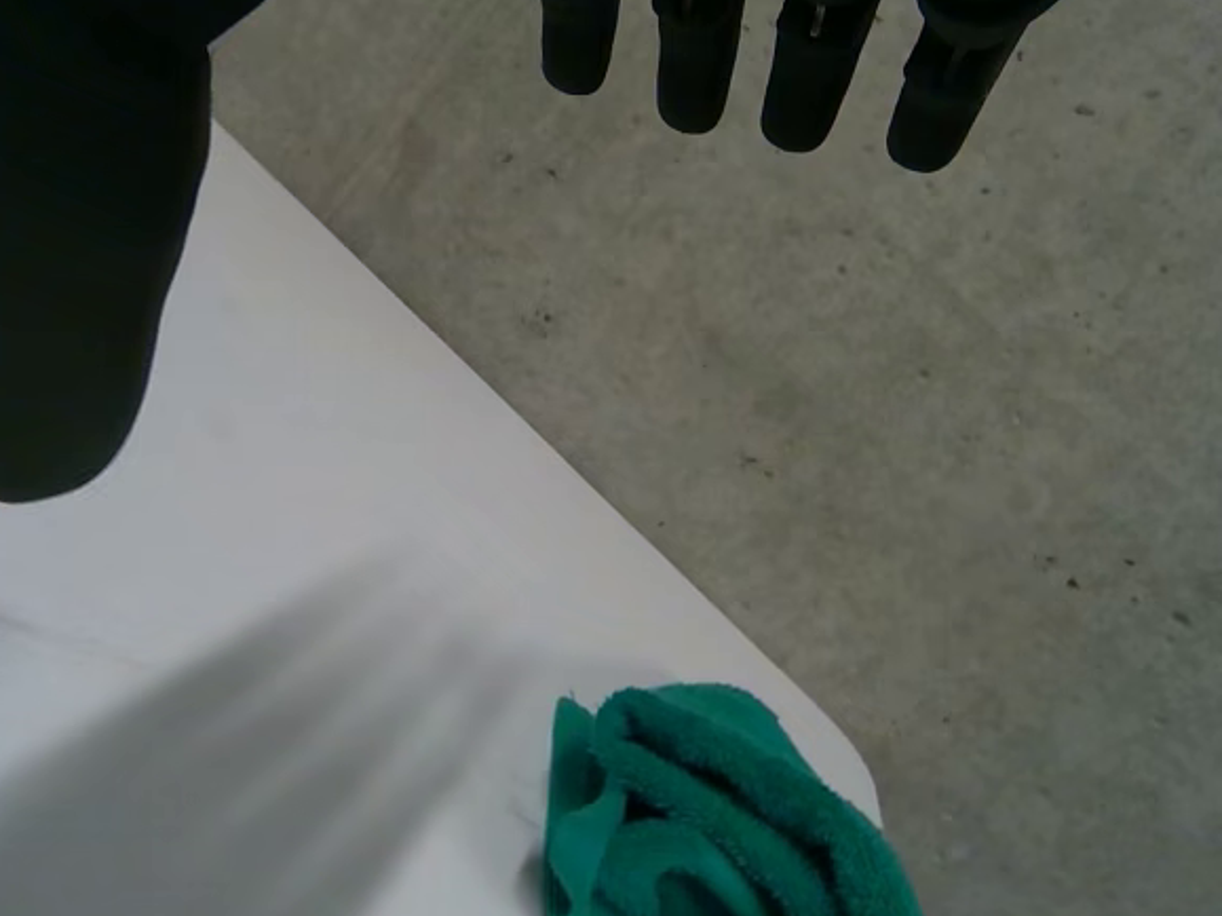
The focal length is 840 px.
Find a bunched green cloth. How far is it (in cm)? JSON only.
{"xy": [718, 826], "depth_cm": 29.1}
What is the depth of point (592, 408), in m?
0.697
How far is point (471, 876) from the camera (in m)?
0.285
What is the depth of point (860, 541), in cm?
65.4
